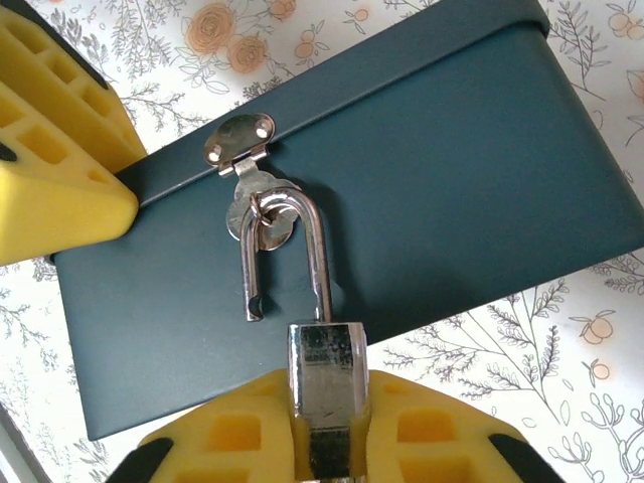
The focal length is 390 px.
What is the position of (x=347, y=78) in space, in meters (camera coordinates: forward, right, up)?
(0.105, 0.006, 0.043)

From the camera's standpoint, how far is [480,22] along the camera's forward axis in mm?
96

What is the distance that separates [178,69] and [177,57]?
1.0 centimetres

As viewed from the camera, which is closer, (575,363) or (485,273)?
(485,273)

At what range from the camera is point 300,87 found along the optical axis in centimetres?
10.8

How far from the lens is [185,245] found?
0.115 metres

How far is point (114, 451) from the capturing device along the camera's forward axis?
26.1cm

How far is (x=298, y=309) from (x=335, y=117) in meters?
0.052

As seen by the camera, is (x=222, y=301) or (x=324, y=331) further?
(x=222, y=301)

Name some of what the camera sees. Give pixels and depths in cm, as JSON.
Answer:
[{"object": "hasp", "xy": [242, 141], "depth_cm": 10.9}, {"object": "box", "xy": [433, 171], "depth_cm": 9.8}, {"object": "padlock", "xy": [324, 387], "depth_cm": 7.2}]

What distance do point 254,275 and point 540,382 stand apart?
0.547 ft

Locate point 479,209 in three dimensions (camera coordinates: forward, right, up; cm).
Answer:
(9.4, 3.7, 0.8)

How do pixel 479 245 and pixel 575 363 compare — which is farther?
pixel 575 363

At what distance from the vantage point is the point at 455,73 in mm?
98

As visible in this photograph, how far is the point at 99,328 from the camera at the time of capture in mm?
121

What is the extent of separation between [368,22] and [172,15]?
15.8 centimetres

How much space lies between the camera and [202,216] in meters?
0.114

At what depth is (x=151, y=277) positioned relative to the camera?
0.384 feet
